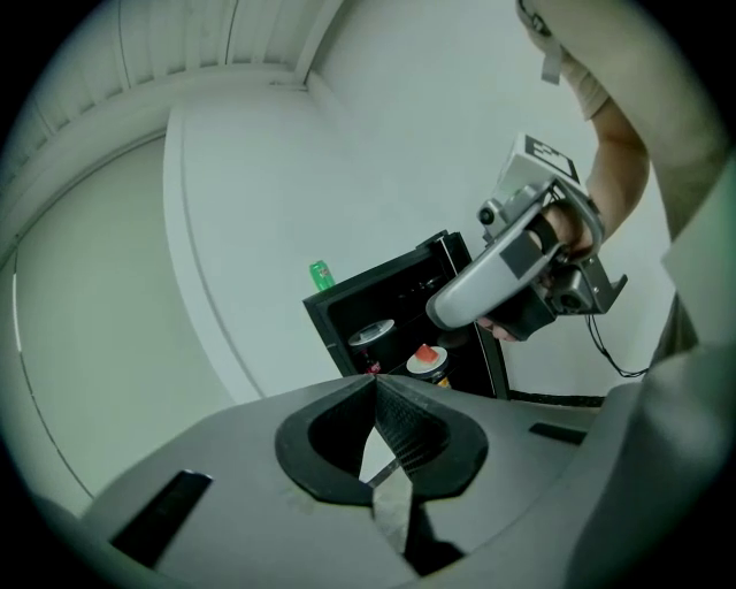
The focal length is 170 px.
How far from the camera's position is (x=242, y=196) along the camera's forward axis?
0.589m

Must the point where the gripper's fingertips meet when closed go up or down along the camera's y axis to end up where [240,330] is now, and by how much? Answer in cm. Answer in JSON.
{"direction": "down", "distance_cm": 8.2}

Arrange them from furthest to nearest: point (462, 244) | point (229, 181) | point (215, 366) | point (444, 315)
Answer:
point (229, 181), point (215, 366), point (462, 244), point (444, 315)

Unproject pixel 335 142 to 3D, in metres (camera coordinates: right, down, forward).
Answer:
(-0.208, -0.935, 0.864)

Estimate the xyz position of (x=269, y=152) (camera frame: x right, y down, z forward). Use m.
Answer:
(-0.503, -0.716, 0.666)

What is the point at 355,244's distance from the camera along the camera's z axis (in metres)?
0.822

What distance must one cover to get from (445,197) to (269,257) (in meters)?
0.779

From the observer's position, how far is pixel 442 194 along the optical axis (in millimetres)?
674

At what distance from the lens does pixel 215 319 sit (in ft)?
1.589

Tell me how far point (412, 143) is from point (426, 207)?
1.072ft

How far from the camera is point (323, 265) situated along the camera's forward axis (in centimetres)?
58.4

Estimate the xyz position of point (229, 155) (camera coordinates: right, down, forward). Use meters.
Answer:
(-0.669, -0.660, 0.564)

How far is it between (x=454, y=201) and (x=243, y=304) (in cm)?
93.4

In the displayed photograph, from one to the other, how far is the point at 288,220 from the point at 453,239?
653mm

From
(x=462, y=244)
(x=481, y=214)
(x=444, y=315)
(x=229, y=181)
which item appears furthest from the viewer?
(x=229, y=181)

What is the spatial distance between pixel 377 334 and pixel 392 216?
68.9 cm

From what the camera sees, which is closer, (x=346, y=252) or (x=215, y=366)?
(x=215, y=366)

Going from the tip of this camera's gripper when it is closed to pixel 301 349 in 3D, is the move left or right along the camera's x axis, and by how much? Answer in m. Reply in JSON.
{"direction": "left", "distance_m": 0.268}

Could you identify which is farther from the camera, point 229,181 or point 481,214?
point 229,181

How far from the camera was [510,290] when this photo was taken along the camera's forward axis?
0.277ft

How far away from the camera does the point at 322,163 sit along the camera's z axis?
0.800 meters

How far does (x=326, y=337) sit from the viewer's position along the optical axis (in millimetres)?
333

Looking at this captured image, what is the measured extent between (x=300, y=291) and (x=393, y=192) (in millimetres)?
690

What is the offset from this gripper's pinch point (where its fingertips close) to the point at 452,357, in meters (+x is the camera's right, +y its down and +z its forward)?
(0.283, 0.170, 0.441)

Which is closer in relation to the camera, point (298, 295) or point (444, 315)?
point (444, 315)

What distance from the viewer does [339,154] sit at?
0.869m

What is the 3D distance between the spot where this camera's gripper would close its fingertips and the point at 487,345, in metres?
0.450
